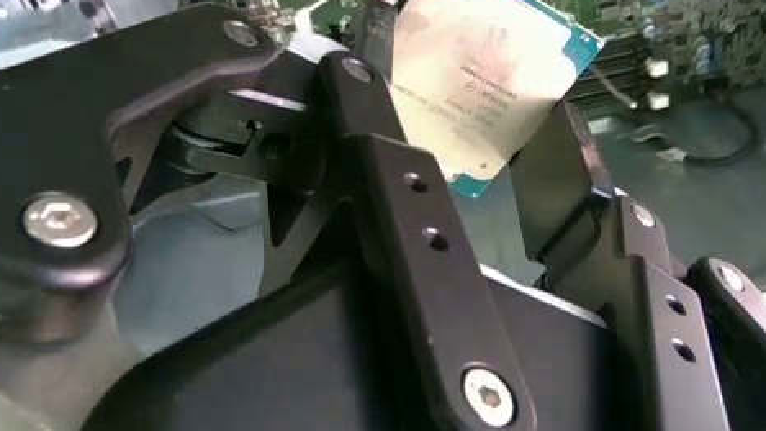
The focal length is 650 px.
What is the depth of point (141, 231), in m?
0.396
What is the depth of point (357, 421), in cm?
6.1
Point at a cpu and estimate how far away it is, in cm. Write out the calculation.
Position in the image: (486, 77)
Endpoints: (394, 18), (541, 122)
Size in the image = sqrt((541 - 394)**2 + (122 - 18)**2) = 180 px
True size ~ 4.3 cm
Depth = focal length * true size / size in the image = 650 * 4.3 / 180 = 15.5 cm
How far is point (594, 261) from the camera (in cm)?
11.4
